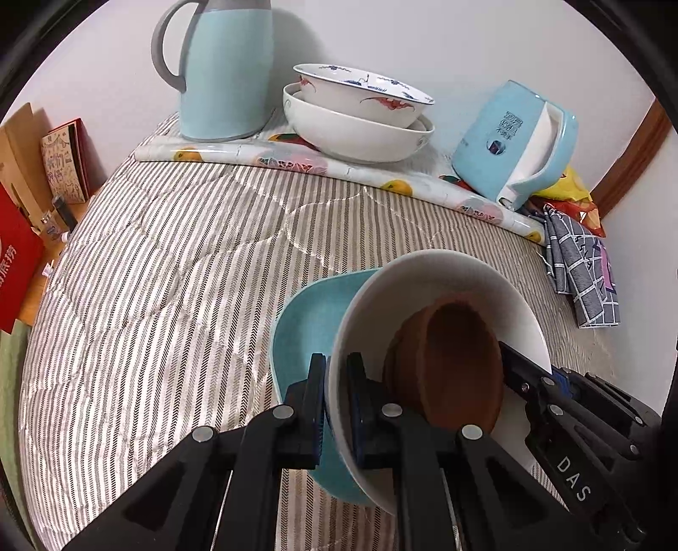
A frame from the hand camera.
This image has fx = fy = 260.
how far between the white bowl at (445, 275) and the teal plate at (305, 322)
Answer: About 0.085m.
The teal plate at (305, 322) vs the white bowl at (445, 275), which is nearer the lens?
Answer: The white bowl.
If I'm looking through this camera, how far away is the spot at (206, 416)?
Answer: About 0.143m.
